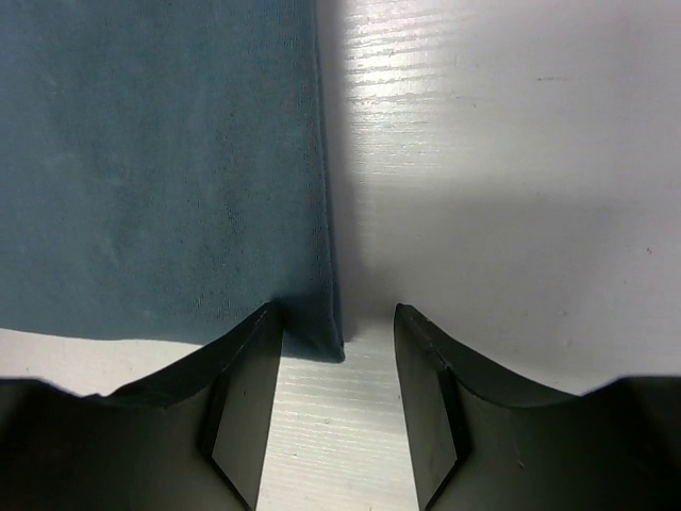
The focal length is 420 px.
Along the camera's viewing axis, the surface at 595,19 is 11 centimetres out.
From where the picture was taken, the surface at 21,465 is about 4 centimetres away.
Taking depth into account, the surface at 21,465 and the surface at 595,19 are 14 centimetres apart.
